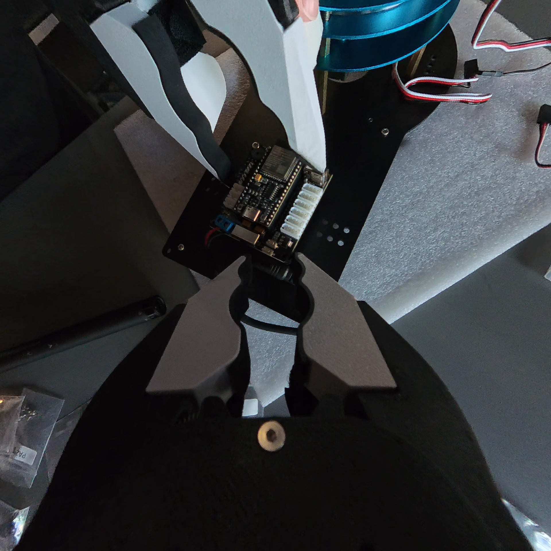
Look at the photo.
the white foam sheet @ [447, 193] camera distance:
0.162 meters
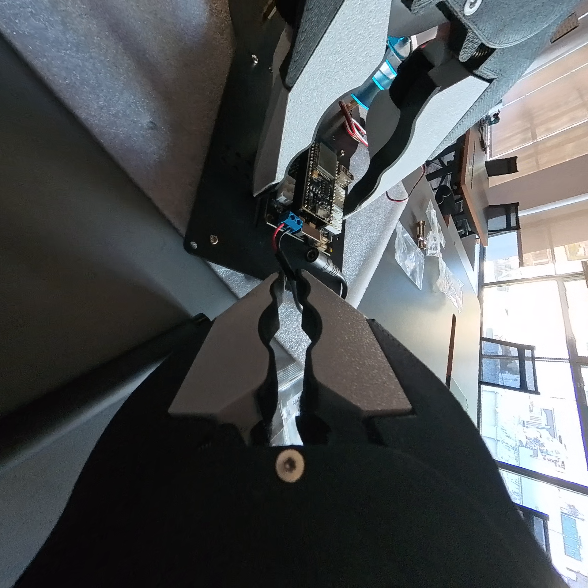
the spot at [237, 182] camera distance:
0.152 meters
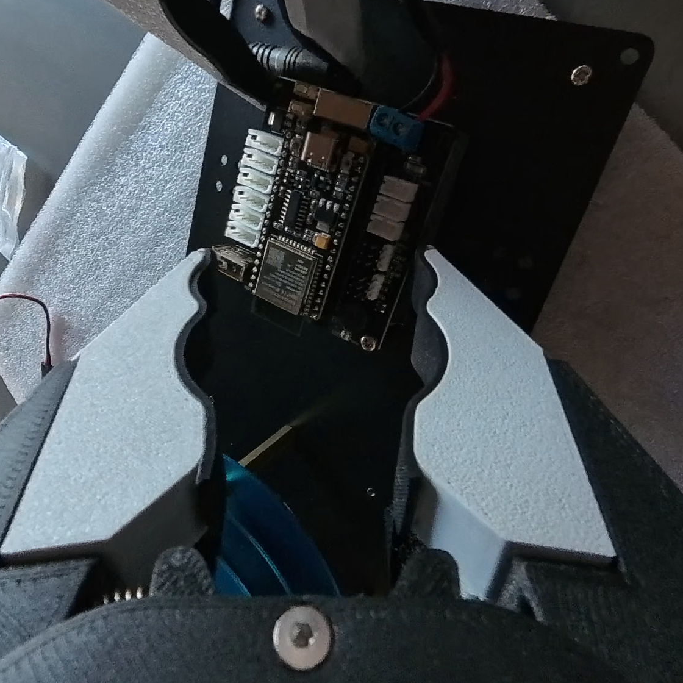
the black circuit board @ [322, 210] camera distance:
0.134 meters
